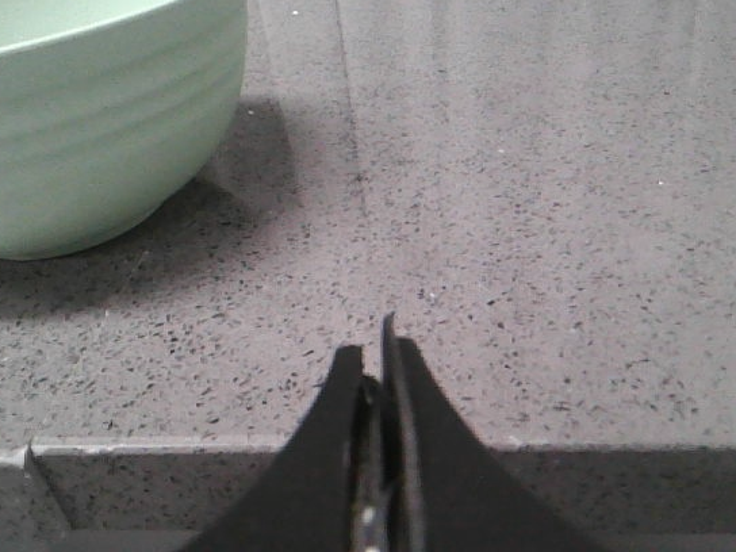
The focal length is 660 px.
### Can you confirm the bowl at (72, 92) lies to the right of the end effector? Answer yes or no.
no

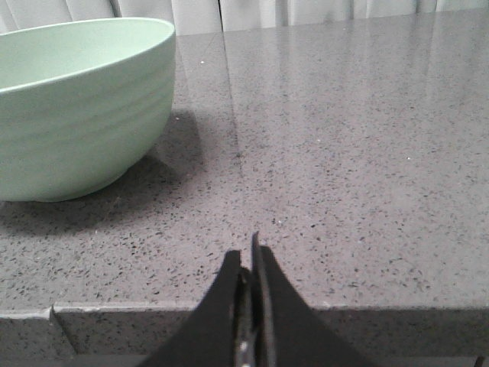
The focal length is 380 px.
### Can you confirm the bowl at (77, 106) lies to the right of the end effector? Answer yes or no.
no

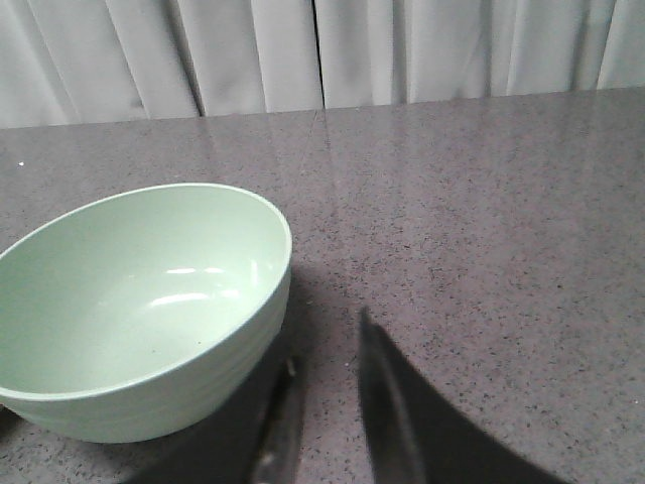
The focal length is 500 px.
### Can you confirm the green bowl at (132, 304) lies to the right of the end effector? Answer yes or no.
no

